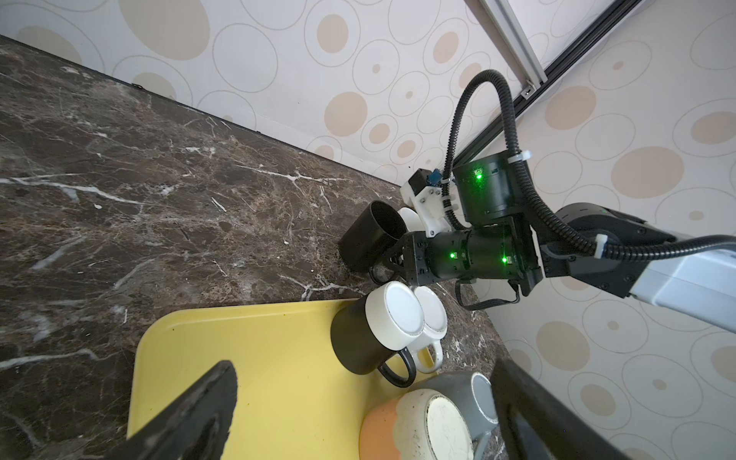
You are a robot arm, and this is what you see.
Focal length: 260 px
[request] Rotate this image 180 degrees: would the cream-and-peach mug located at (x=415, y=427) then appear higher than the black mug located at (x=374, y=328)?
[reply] Yes
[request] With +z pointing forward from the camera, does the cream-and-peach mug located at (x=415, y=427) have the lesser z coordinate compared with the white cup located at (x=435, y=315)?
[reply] Yes
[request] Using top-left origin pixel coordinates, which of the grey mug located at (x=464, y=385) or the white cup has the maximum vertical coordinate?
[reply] The grey mug
